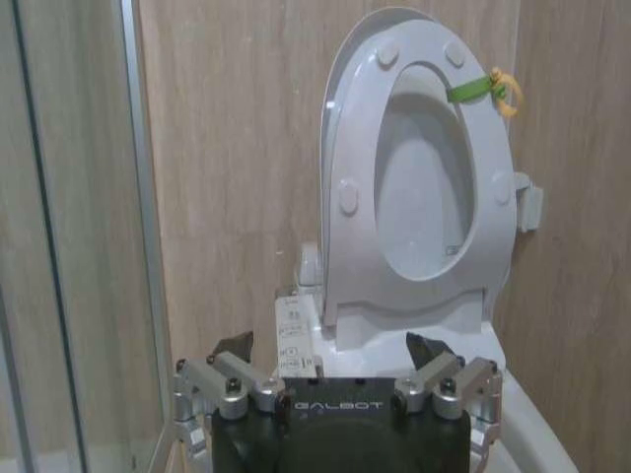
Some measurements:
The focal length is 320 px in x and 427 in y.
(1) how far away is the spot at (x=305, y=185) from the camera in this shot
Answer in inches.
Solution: About 37.8 in.
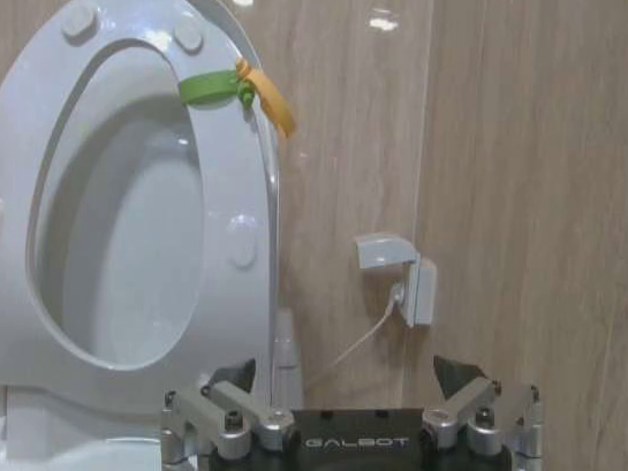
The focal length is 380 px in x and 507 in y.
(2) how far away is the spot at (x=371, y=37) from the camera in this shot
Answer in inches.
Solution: About 32.1 in.
